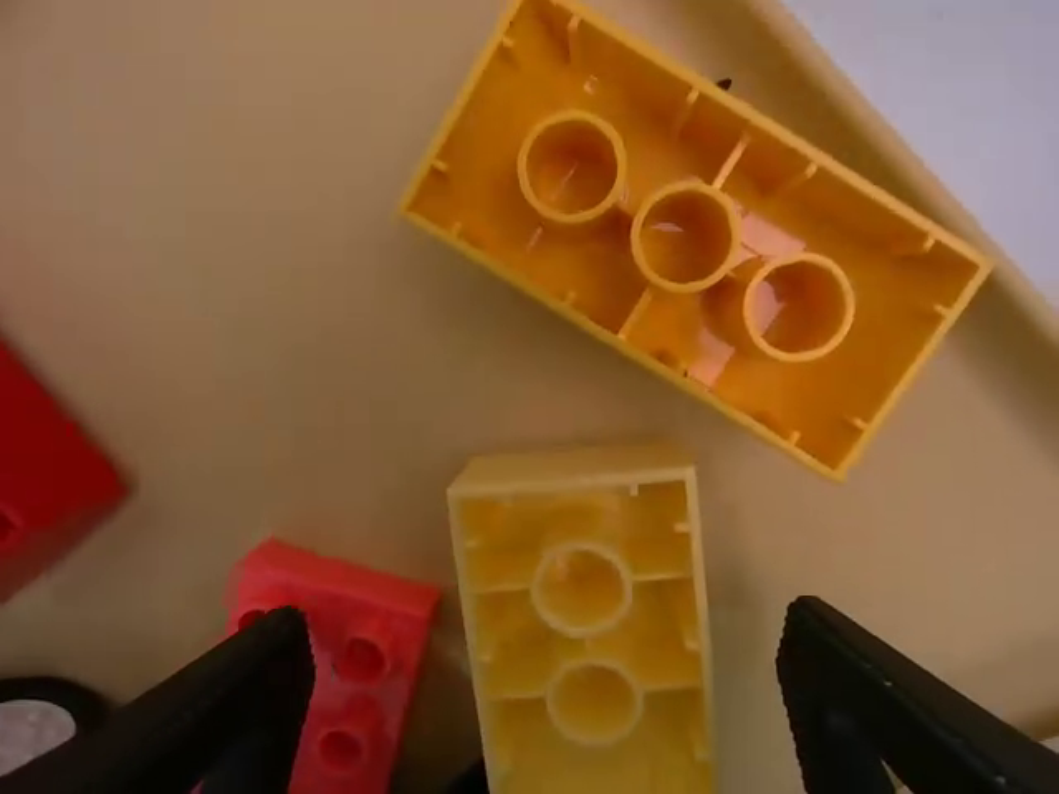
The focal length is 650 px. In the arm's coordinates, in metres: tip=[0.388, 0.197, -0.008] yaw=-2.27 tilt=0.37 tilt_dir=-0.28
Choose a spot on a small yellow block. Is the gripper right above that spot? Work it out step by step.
Small yellow block: pixel (583, 621)
Where the gripper would land: (546, 637)
Error right in the image ~ 0.006 m
Error up in the image ~ 0.008 m
Image right, in the arm's axes = (cos(yaw), sin(yaw)) = (cos(-2.27), sin(-2.27)) = (-0.644, -0.765)
Image up, in the arm's axes = (-sin(yaw), cos(yaw)) = (0.765, -0.644)
Move = error right * image right + error up * image up = 0.006 * (-0.644, -0.765) + 0.008 * (0.765, -0.644) = (0.002, -0.010) m
Goal = tip + move = (0.388, 0.197) + (0.002, -0.010) = (0.390, 0.187) m
Length of the move = sqrt(0.002**2 + (-0.010)**2) = 0.010 m
Lined up (within 0.02 m)? 0.010 < 0.02, so yes
